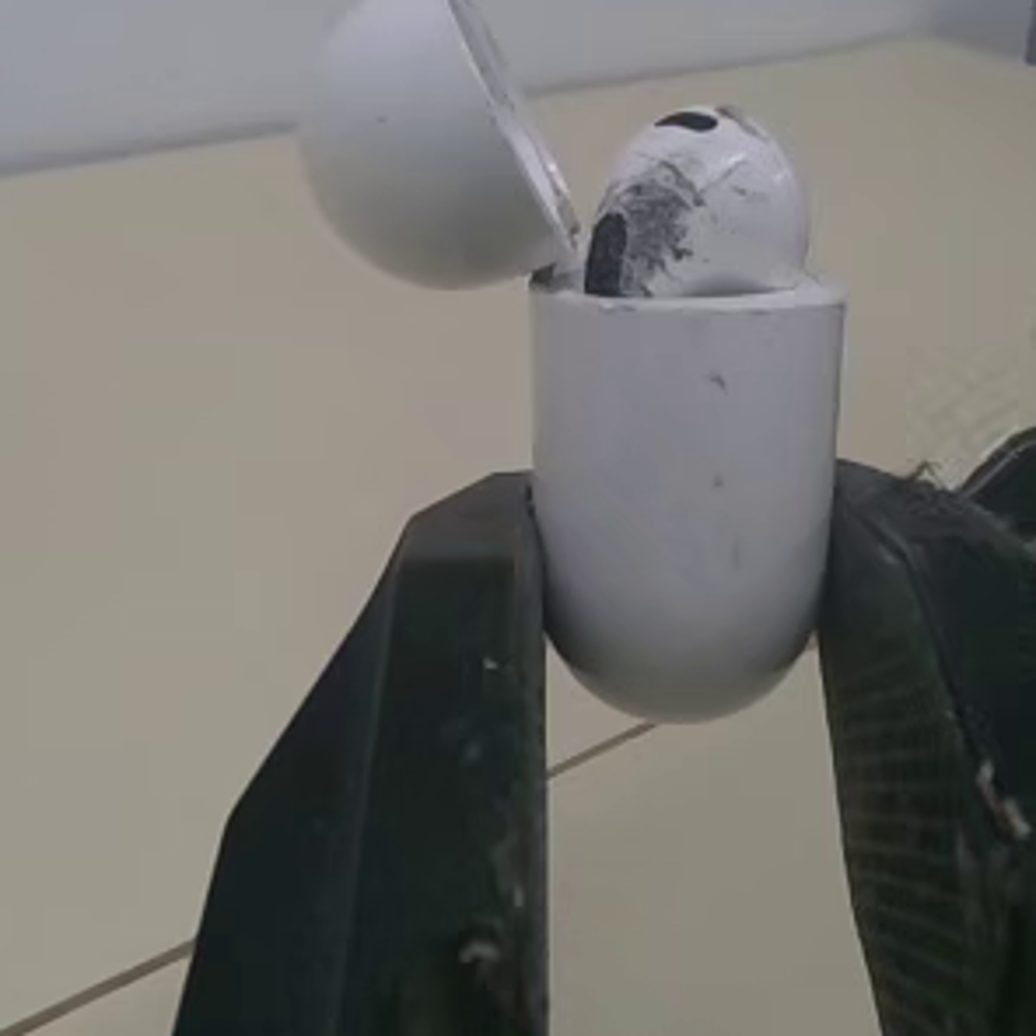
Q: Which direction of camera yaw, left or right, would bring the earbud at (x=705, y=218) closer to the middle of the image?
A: Right.
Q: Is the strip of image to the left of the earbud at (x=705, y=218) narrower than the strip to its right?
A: No.
